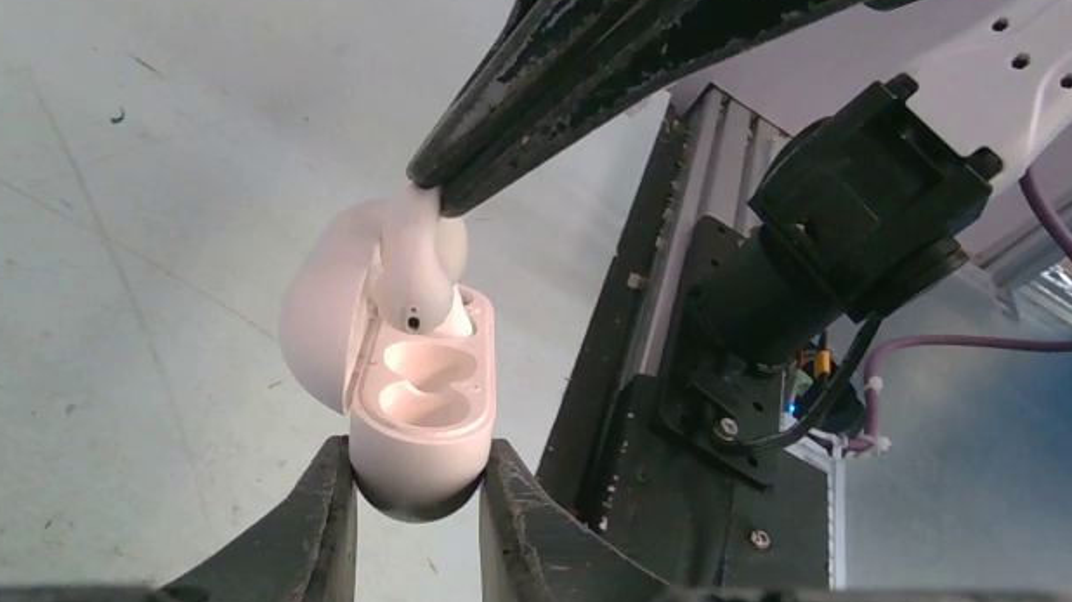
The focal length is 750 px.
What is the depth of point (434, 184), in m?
0.114
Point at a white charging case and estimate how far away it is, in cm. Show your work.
Pixel: (405, 380)
Endpoints: (327, 229), (476, 484)
Apparent size = √((476 - 327)² + (484 - 229)²) = 295 px
Physical size ≈ 5.0 cm
Depth = focal length · physical size / apparent size = 750 · 5.0 / 295 = 12.7 cm
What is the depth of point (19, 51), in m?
0.354
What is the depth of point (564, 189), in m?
0.469
